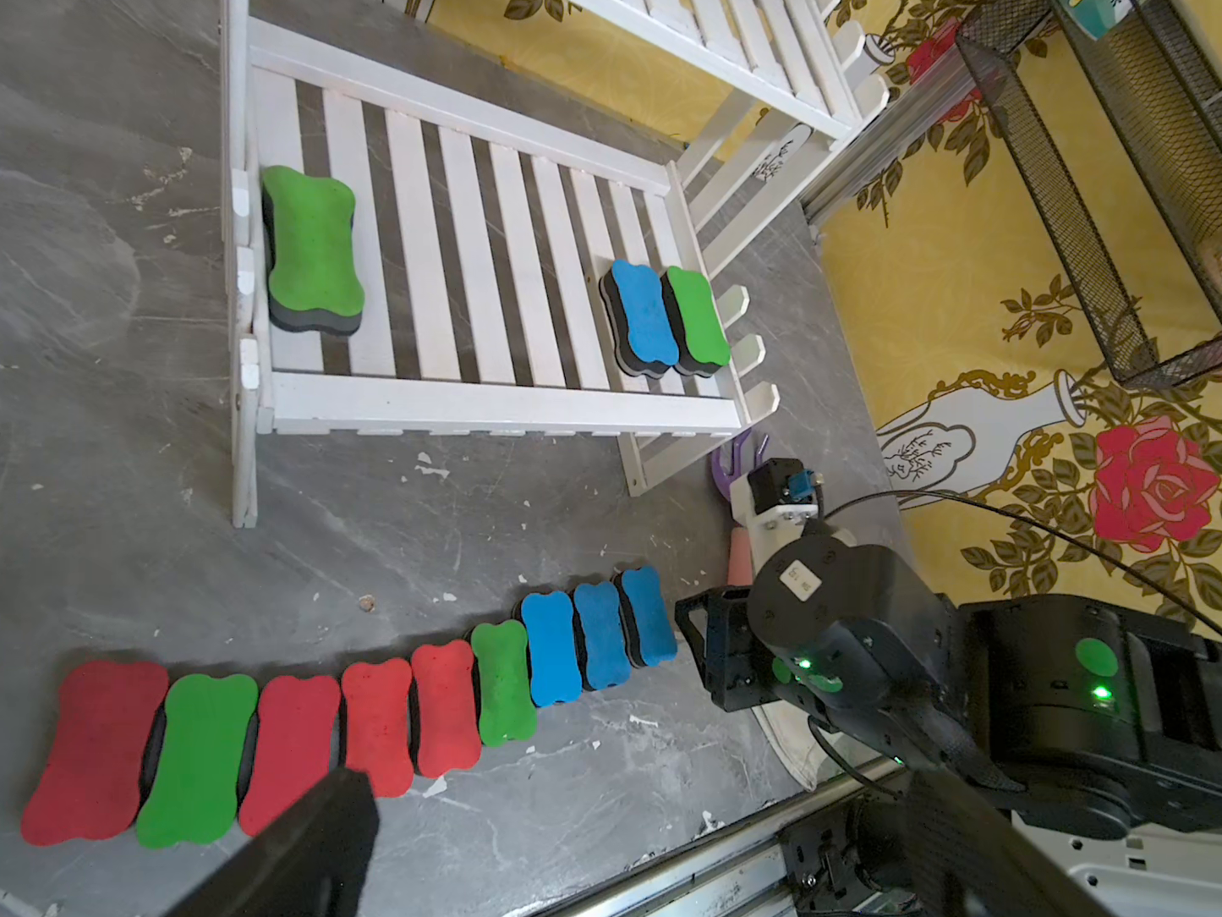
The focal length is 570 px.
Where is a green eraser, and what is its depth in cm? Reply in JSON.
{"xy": [308, 205], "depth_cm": 25.7}
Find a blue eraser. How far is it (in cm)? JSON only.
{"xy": [545, 611], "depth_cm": 40.1}
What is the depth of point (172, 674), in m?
0.295
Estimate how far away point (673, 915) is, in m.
0.393
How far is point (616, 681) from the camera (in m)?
0.415
